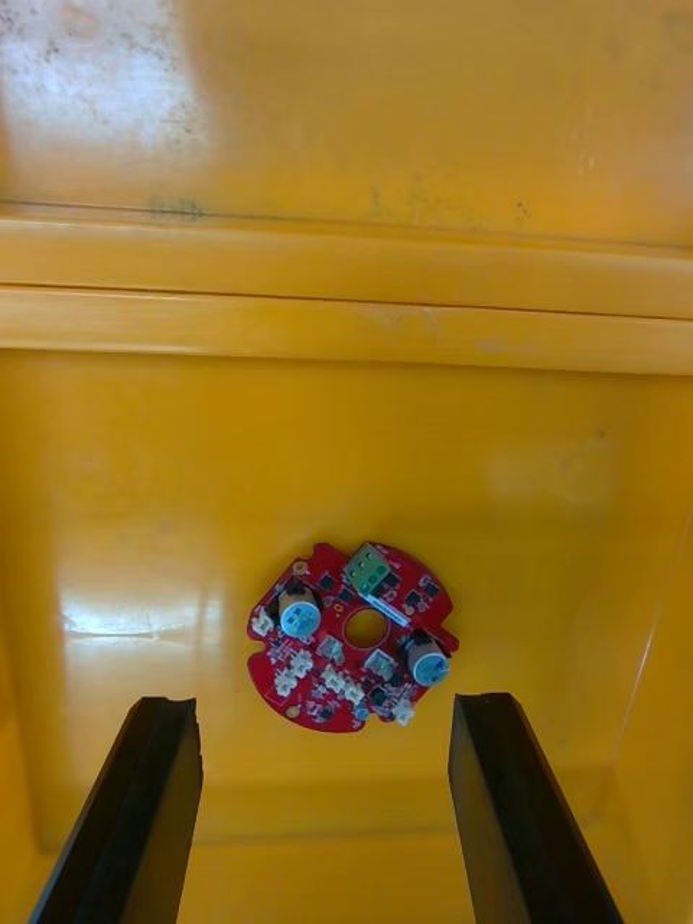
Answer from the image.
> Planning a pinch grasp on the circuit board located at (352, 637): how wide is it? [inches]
3.6 inches
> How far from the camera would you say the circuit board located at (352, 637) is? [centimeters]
24.9 centimeters
